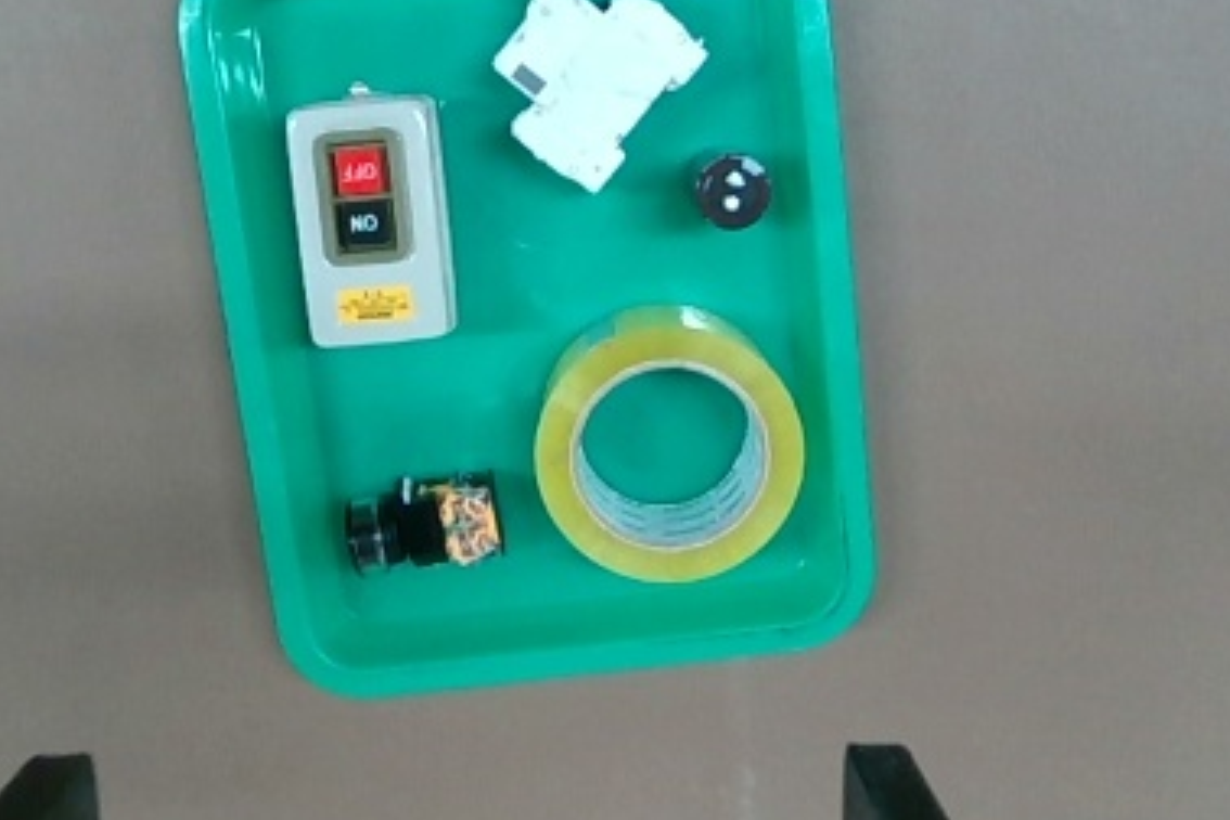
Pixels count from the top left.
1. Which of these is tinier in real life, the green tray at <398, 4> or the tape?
the tape
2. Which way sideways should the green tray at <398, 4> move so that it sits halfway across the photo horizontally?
right
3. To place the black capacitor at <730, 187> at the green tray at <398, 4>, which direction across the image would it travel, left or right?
left
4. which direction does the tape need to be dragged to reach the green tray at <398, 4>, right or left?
left
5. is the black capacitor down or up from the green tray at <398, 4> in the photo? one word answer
down
